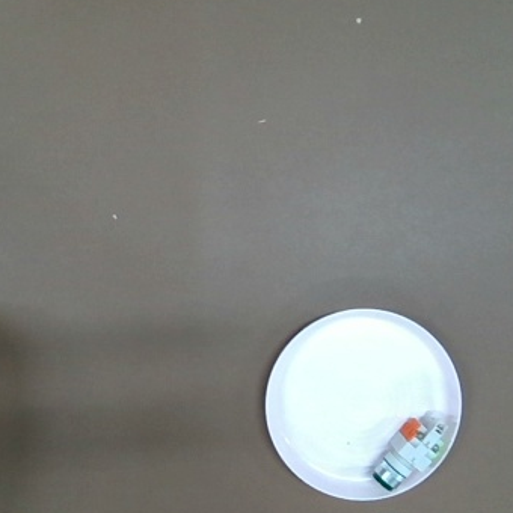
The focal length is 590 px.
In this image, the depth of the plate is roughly 562 millimeters.
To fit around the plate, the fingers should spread 185 millimeters.
